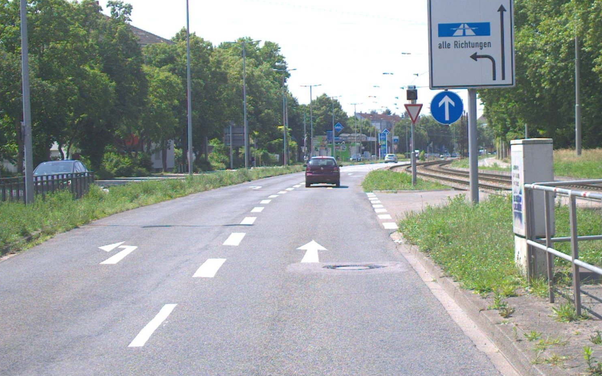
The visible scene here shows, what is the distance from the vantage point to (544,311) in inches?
463

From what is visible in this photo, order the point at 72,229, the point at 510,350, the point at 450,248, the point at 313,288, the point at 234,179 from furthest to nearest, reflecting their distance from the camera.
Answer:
1. the point at 234,179
2. the point at 72,229
3. the point at 450,248
4. the point at 313,288
5. the point at 510,350

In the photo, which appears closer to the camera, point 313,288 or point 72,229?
point 313,288

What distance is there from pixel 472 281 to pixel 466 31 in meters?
10.8

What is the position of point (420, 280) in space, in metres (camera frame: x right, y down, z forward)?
(1.40, 1.08, 16.26)

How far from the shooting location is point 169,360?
10221 millimetres

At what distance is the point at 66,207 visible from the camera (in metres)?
30.9

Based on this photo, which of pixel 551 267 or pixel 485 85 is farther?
pixel 485 85

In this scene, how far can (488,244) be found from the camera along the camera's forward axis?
1739 centimetres

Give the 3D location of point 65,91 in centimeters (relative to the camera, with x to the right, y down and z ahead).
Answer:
(-1339, -545, 7873)

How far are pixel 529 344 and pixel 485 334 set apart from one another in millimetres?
1565

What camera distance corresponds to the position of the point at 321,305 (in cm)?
1386

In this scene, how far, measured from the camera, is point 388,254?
800 inches

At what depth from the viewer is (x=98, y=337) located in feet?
38.3

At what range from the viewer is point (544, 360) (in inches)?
363

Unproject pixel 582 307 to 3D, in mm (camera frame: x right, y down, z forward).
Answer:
(2246, 947, 11015)

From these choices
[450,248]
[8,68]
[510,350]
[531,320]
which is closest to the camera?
[510,350]

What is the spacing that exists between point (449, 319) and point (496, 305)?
452 mm

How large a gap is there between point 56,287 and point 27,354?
16.2 ft

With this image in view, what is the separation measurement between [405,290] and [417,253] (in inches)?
213

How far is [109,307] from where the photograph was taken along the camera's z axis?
45.4 feet

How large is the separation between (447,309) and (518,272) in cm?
78

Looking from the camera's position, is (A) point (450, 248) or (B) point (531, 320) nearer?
(B) point (531, 320)
